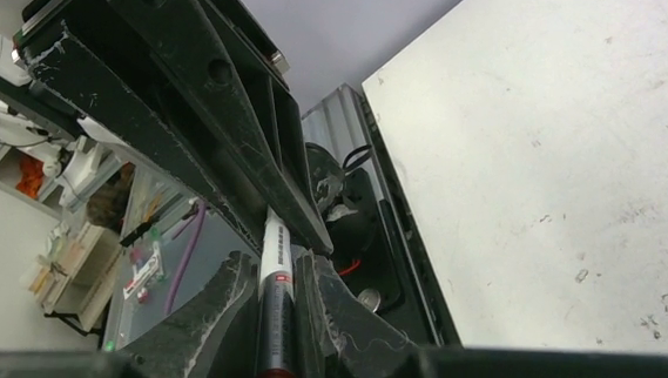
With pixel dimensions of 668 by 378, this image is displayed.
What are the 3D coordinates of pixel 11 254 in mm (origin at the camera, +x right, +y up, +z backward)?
(-1654, -333, -2450)

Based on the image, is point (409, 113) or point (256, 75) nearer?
point (256, 75)

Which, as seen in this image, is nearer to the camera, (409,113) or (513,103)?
(513,103)

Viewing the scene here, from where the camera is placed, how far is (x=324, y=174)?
48.9 centimetres

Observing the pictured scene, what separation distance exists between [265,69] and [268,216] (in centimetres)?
6.3

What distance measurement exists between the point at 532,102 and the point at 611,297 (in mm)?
220

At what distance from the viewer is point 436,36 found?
2.279 ft

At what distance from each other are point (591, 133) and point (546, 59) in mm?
117

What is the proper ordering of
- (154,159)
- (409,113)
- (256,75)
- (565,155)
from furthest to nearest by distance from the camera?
(409,113)
(565,155)
(256,75)
(154,159)

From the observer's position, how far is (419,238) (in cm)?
53.3

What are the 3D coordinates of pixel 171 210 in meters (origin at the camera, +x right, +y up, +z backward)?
(-0.314, -0.042, -0.962)

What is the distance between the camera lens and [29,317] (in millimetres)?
2362

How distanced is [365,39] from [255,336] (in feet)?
2.212

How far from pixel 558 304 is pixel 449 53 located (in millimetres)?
365

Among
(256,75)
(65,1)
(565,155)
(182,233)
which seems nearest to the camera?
(65,1)

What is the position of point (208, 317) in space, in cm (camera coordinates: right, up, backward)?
(-2.3, -2.3, -9.0)

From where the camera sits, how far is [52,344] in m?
2.376

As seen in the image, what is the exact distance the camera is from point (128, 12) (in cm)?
15.3

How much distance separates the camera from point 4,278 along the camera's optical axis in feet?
7.773

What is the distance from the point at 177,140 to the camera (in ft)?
0.587

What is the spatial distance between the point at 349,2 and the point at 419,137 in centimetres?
22.0

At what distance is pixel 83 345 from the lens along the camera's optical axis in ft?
8.151

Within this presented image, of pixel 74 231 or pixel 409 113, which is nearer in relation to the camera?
pixel 409 113
